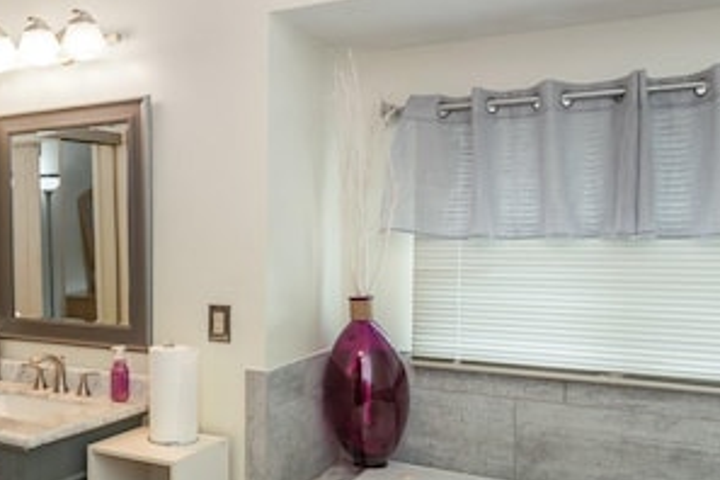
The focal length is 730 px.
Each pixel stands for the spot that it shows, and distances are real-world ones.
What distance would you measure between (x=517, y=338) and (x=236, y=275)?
1023mm

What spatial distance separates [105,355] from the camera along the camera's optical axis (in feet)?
8.12

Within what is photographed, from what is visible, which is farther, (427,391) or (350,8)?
(427,391)

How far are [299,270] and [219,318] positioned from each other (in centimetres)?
34

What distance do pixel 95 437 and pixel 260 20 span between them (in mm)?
1409

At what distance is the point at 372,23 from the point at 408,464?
1.55m

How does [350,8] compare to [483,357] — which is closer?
[350,8]

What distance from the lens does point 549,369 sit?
265 centimetres

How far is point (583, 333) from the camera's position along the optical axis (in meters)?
2.63

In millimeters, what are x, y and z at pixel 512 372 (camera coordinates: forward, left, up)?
(2660, -490, -451)

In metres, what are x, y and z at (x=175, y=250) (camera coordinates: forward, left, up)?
(2.39, 0.63, -0.04)

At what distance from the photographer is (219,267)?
7.63 ft

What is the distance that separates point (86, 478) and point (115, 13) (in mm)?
1574

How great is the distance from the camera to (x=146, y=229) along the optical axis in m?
2.40

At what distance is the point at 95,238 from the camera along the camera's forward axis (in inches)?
97.2

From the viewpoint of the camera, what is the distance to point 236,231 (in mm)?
2306

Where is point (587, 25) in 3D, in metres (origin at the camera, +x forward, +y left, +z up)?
(2.58, -0.70, 0.69)

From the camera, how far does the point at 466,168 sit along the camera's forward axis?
8.88 feet

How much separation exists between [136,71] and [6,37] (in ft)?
1.80

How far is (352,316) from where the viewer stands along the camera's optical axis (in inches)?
101

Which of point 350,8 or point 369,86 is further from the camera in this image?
point 369,86
